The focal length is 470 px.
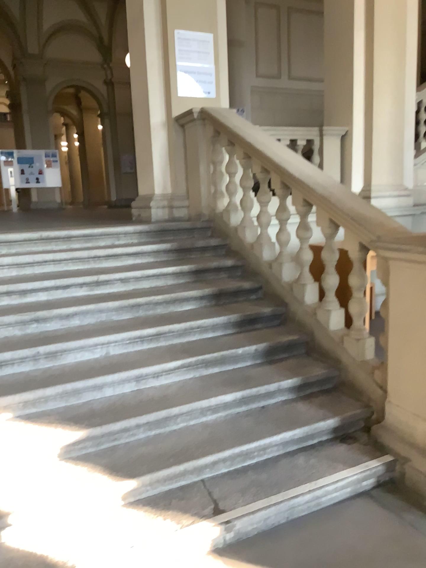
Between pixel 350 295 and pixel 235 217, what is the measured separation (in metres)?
1.58

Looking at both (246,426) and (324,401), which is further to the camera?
(324,401)

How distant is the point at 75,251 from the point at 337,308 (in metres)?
2.11

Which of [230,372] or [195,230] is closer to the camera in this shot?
[230,372]

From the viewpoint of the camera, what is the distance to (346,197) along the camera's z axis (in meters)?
2.95

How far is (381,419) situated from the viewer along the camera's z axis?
2.68 m

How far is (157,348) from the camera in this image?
10.0 ft

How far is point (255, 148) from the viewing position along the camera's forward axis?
3.61 m

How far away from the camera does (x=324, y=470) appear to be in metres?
2.44

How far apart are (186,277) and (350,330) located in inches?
54.4

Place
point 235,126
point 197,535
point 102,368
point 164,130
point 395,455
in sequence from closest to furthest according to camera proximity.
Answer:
1. point 197,535
2. point 395,455
3. point 102,368
4. point 235,126
5. point 164,130

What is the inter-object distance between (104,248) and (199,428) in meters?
1.89

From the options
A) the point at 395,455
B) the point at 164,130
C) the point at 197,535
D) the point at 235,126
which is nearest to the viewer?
the point at 197,535

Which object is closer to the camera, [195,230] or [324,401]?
[324,401]

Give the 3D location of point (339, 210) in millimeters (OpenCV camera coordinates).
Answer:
(785, -413, 2920)

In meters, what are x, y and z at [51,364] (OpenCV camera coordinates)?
(-0.95, 0.51, 2.79)

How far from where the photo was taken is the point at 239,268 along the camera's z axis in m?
4.03

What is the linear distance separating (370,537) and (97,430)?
140 centimetres

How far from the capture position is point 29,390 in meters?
2.60

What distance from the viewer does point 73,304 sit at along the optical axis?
10.8 feet

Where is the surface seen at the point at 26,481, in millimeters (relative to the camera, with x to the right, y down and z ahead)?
(-845, 928, 2158)

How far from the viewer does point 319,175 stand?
3197 mm

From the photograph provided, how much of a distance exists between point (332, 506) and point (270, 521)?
0.37 m
